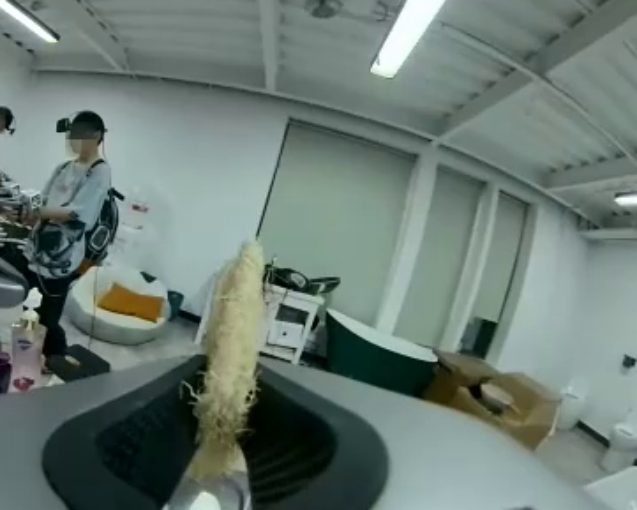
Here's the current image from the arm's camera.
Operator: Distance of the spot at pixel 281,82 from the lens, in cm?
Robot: 245.0
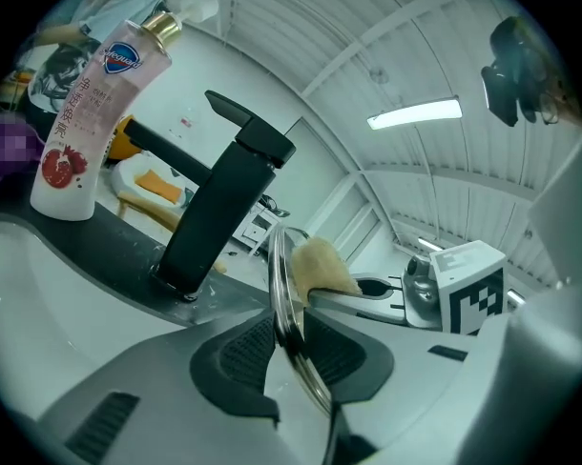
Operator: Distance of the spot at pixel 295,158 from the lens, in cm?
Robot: 253.1
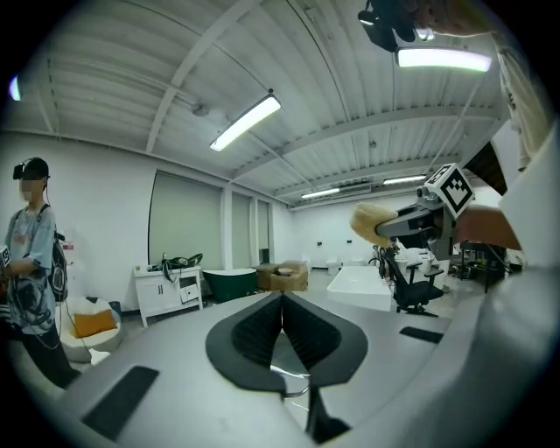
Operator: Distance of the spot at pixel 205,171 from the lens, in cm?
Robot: 247.4
